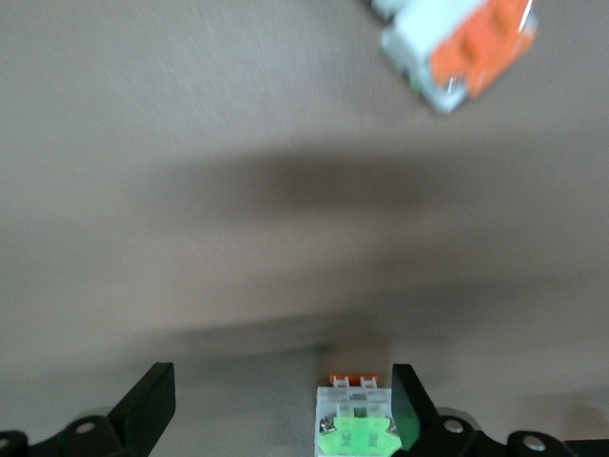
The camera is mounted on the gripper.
1. the depth at the pale-green button at column 354, row 429? (Unit: centimeters) Roughly is fine.
16 cm.
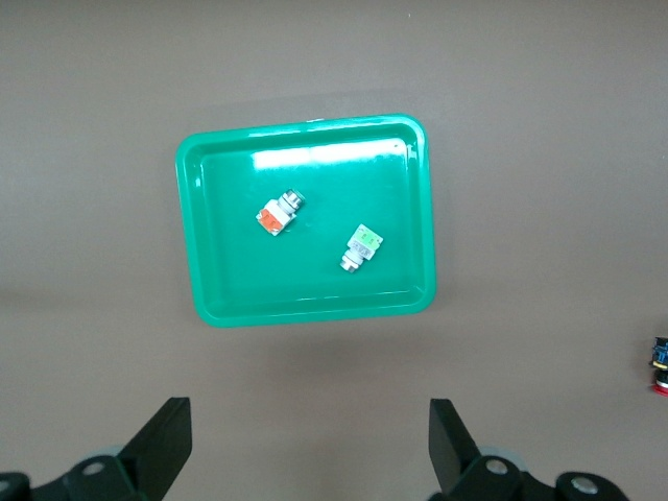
2. the depth at the green tray at column 307, row 304? (Unit: centimeters) Roughly is fine.
57 cm.
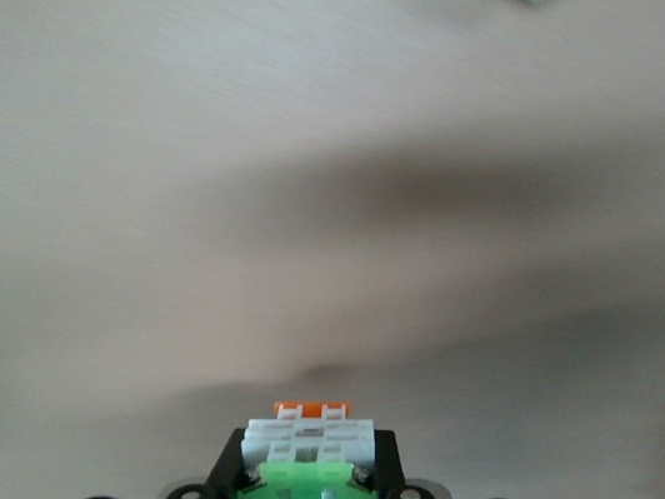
3. the depth at point column 264, row 462? (Unit: centimeters) Roughly is fine.
13 cm.
